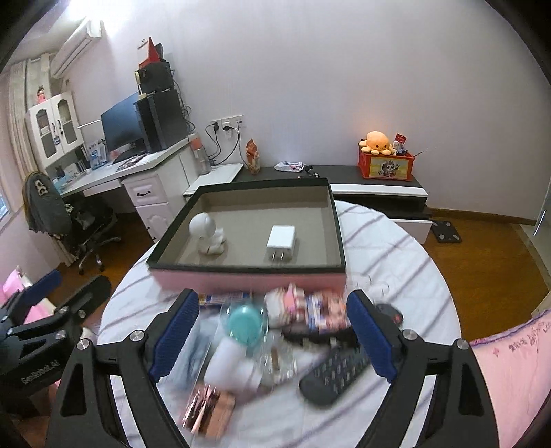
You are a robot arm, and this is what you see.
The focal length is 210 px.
Operator: In this picture, how far from the camera is the spot at column 428, row 117?
Robot: It's roughly 37.8 in from the lens.
Operator: The spot at column 283, row 389 from the spot at column 143, row 249, distance?
Robot: It comes to 70.0 in.
Operator: Let me know the depth of the spot at column 334, row 63.
Robot: Roughly 35.9 in from the viewpoint.
Operator: Depth to the spot at column 143, row 249, please.
Robot: Close to 61.9 in.
Operator: Work out how far the spot at column 283, row 389 is from the camera's viewpoint.
Robot: 7.2 in, roughly.
